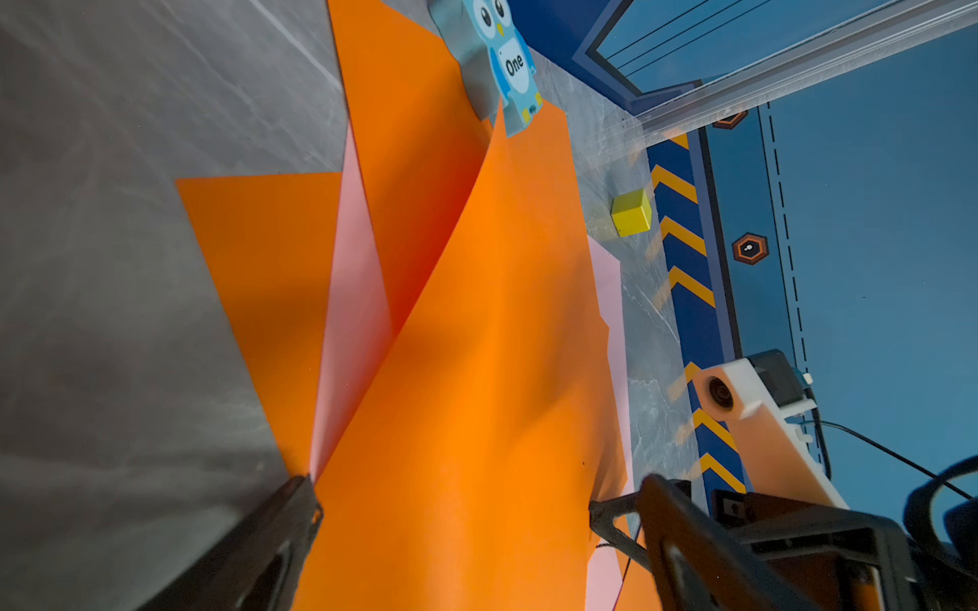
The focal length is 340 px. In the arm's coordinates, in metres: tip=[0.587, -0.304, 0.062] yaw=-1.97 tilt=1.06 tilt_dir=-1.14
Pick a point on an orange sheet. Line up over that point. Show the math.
Orange sheet: at (477, 454)
Where the gripper would land: (392, 472)
Error right in the image ~ 0.043 m
Error up in the image ~ -0.001 m
Image right, in the arm's axes = (cos(yaw), sin(yaw)) = (cos(-1.97), sin(-1.97)) = (-0.389, -0.921)
Image up, in the arm's axes = (-sin(yaw), cos(yaw)) = (0.921, -0.389)
Move = error right * image right + error up * image up = 0.043 * (-0.389, -0.921) + (-0.001) * (0.921, -0.389) = (-0.018, -0.039) m
Goal = tip + move = (0.587, -0.304) + (-0.018, -0.039) = (0.569, -0.343) m
Distance to move = sqrt((-0.018)**2 + (-0.039)**2) = 0.043 m
Lined up before the move (within 0.02 m)? 0.043 >= 0.02, so no
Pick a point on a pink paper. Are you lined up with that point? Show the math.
Pink paper: at (358, 336)
Where the gripper would land: (392, 472)
Error right in the image ~ -0.017 m
Error up in the image ~ 0.043 m
Image right, in the arm's axes = (cos(yaw), sin(yaw)) = (cos(-1.97), sin(-1.97)) = (-0.389, -0.921)
Image up, in the arm's axes = (-sin(yaw), cos(yaw)) = (0.921, -0.389)
Move = error right * image right + error up * image up = -0.017 * (-0.389, -0.921) + 0.043 * (0.921, -0.389) = (0.046, -0.001) m
Goal = tip + move = (0.587, -0.304) + (0.046, -0.001) = (0.633, -0.305) m
Distance to move = sqrt(0.046**2 + (-0.001)**2) = 0.046 m
Lined up (within 0.02 m)? 0.046 >= 0.02, so no
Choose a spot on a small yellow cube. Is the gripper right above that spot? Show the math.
Small yellow cube: at (629, 209)
Where the gripper would land: (392, 472)
Error right in the image ~ 0.253 m
Error up in the image ~ 0.186 m
Image right, in the arm's axes = (cos(yaw), sin(yaw)) = (cos(-1.97), sin(-1.97)) = (-0.389, -0.921)
Image up, in the arm's axes = (-sin(yaw), cos(yaw)) = (0.921, -0.389)
Move = error right * image right + error up * image up = 0.253 * (-0.389, -0.921) + 0.186 * (0.921, -0.389) = (0.073, -0.305) m
Goal = tip + move = (0.587, -0.304) + (0.073, -0.305) = (0.660, -0.609) m
Distance to move = sqrt(0.073**2 + (-0.305)**2) = 0.314 m
Lined up (within 0.02 m)? 0.314 >= 0.02, so no
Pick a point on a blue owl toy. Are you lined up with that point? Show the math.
Blue owl toy: at (477, 28)
Where the gripper would land: (392, 472)
Error right in the image ~ 0.021 m
Error up in the image ~ 0.182 m
Image right, in the arm's axes = (cos(yaw), sin(yaw)) = (cos(-1.97), sin(-1.97)) = (-0.389, -0.921)
Image up, in the arm's axes = (-sin(yaw), cos(yaw)) = (0.921, -0.389)
Move = error right * image right + error up * image up = 0.021 * (-0.389, -0.921) + 0.182 * (0.921, -0.389) = (0.159, -0.090) m
Goal = tip + move = (0.587, -0.304) + (0.159, -0.090) = (0.746, -0.394) m
Distance to move = sqrt(0.159**2 + (-0.090)**2) = 0.183 m
Lined up (within 0.02 m)? 0.183 >= 0.02, so no
